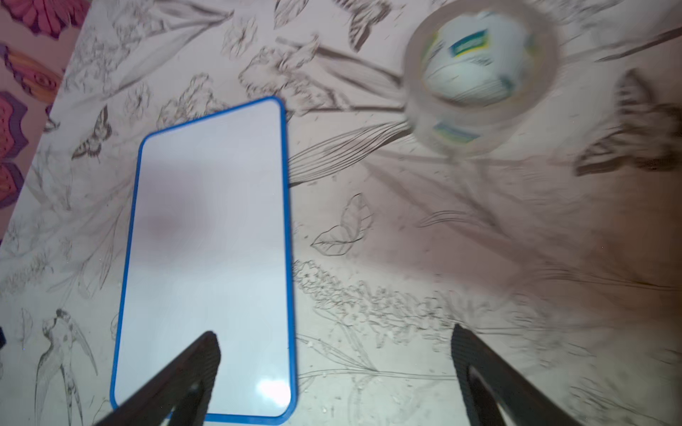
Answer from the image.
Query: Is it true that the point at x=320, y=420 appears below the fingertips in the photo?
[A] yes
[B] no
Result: [A] yes
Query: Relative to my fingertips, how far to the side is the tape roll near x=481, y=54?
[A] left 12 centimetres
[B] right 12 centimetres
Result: [B] right 12 centimetres
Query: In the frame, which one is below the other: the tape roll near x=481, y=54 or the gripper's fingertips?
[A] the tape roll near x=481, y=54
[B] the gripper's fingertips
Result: [B] the gripper's fingertips
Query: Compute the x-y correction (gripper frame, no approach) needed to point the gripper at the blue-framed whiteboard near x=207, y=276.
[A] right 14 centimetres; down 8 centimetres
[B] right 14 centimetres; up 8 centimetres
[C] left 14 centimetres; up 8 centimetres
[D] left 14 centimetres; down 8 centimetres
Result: [D] left 14 centimetres; down 8 centimetres
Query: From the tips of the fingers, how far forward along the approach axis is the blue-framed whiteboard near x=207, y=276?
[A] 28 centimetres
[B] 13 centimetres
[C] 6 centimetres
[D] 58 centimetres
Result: [B] 13 centimetres
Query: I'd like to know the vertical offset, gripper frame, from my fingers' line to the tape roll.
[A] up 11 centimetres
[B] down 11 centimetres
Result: [A] up 11 centimetres
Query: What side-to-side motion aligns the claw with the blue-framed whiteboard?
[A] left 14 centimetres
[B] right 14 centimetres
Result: [A] left 14 centimetres
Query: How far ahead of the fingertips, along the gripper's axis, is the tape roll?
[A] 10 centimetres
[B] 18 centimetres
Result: [B] 18 centimetres
